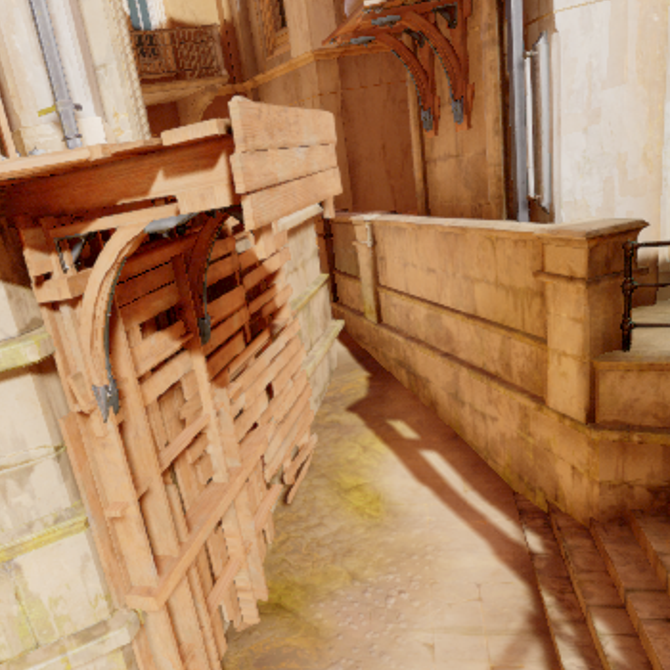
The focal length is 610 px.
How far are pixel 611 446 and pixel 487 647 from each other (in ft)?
7.40

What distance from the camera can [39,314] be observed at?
3.84 m

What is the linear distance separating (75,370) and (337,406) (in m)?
6.86

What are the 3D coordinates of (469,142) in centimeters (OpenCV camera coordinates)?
(162, -240, 857)

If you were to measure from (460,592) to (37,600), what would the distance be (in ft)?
14.0

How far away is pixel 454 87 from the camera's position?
27.5 ft

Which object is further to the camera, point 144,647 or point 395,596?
point 395,596

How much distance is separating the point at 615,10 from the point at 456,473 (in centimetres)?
534

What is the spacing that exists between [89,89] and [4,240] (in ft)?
8.05

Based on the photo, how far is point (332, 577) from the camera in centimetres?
672

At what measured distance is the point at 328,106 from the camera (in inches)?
609

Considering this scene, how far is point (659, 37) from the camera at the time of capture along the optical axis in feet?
22.8

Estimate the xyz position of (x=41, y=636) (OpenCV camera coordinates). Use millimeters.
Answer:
(-2075, 2140, 3864)

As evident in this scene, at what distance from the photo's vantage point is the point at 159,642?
14.4 ft

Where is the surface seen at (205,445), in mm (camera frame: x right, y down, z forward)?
(-1229, 1045, 5544)

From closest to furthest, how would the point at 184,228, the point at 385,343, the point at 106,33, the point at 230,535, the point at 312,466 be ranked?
the point at 184,228
the point at 230,535
the point at 106,33
the point at 312,466
the point at 385,343

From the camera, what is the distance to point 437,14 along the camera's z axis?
29.0 ft

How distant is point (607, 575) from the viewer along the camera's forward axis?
6.07 m

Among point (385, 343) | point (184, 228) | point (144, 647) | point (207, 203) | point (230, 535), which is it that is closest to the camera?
point (207, 203)

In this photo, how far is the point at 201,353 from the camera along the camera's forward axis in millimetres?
5360

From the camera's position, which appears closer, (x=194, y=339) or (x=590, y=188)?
(x=194, y=339)

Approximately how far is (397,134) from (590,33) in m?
10.4

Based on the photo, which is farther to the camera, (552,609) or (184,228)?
(552,609)
